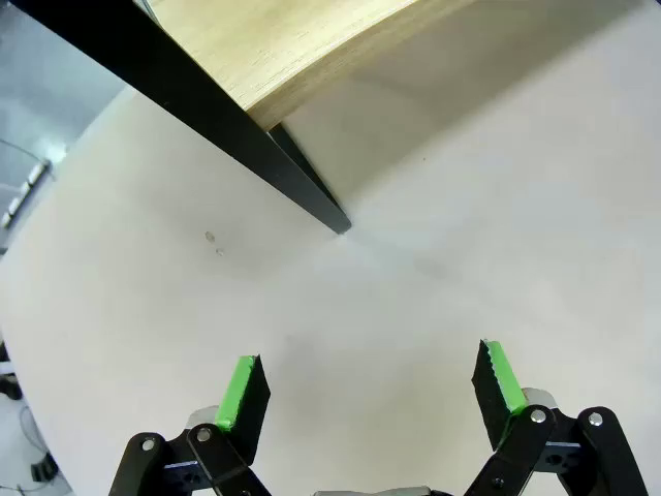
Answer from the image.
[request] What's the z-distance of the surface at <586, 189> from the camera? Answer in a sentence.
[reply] The surface at <586, 189> has a depth from the camera of 21.4cm.
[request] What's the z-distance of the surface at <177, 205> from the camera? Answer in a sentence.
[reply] The surface at <177, 205> has a depth from the camera of 27.1cm.
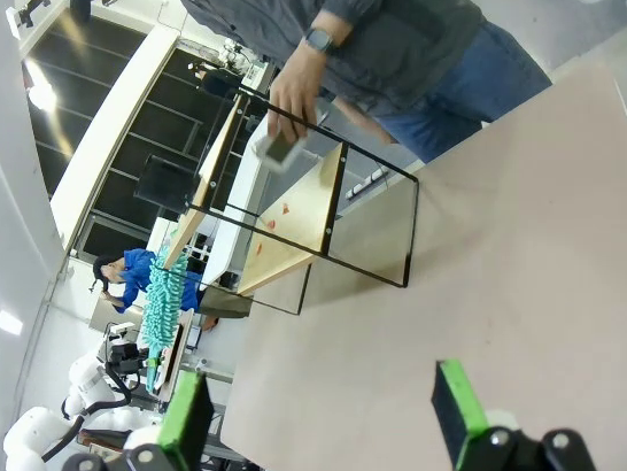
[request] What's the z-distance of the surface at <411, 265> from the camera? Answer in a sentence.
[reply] The surface at <411, 265> has a depth from the camera of 65.2cm.
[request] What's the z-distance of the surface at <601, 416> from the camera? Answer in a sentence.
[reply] The surface at <601, 416> has a depth from the camera of 28.5cm.
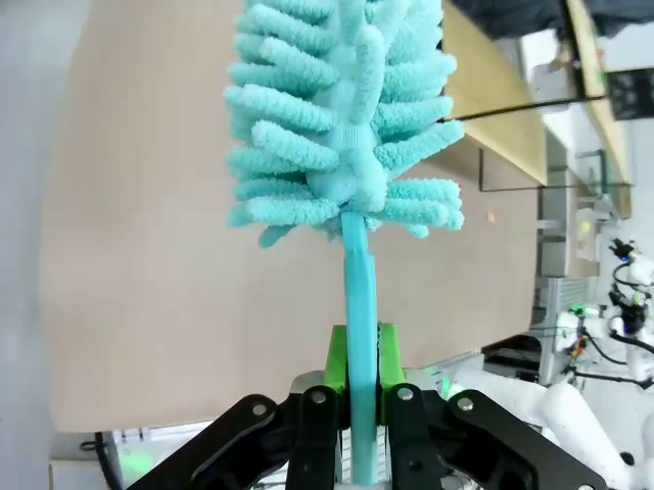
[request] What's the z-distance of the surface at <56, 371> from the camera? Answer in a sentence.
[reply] The surface at <56, 371> has a depth from the camera of 29.6cm.
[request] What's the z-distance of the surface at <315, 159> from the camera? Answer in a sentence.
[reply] The surface at <315, 159> has a depth from the camera of 9.9cm.
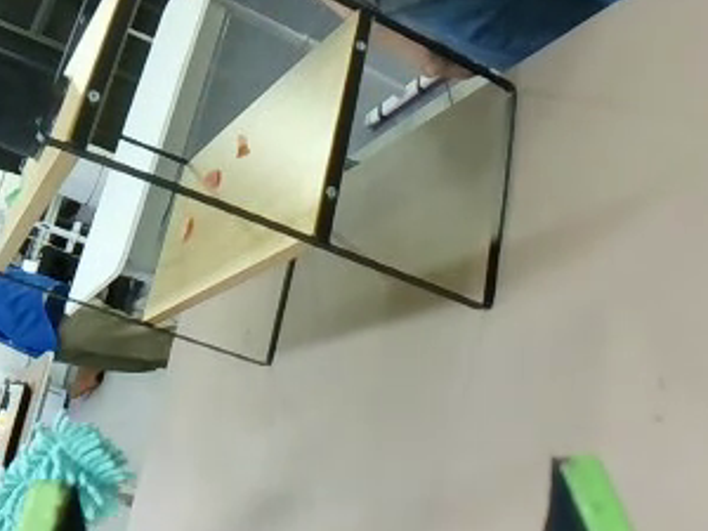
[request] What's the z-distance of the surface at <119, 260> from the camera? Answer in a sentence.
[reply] The surface at <119, 260> has a depth from the camera of 197.2cm.
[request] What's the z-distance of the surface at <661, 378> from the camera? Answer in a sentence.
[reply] The surface at <661, 378> has a depth from the camera of 48.2cm.
